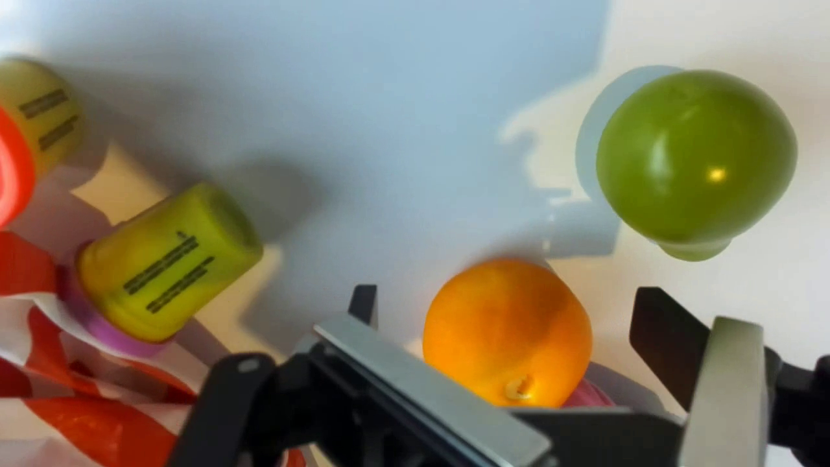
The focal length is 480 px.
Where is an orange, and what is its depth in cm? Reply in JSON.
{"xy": [509, 331], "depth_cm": 19.5}
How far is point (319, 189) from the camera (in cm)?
20.7
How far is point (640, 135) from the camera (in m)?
0.175
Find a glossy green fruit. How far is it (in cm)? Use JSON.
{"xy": [697, 155], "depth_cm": 16.6}
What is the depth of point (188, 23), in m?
0.167
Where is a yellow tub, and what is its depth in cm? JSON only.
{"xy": [172, 266], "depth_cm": 17.0}
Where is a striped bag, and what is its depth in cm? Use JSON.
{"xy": [98, 421], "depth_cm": 18.3}
